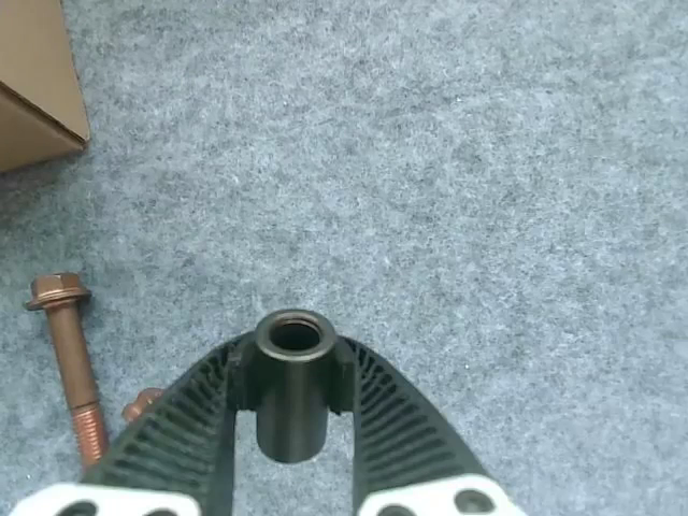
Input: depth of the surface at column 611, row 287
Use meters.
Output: It's 0.165 meters away.
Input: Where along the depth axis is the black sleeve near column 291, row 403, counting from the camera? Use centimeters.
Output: Roughly 11.3 centimeters from the viewpoint.
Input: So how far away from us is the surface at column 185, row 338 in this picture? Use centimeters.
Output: It's roughly 17.0 centimeters from the lens.
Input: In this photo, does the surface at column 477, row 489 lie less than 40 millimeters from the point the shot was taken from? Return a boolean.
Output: False
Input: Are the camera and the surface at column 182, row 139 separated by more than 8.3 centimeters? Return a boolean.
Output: True
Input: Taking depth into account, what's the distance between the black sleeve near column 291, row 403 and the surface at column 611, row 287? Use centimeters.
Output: roughly 11.7 centimeters
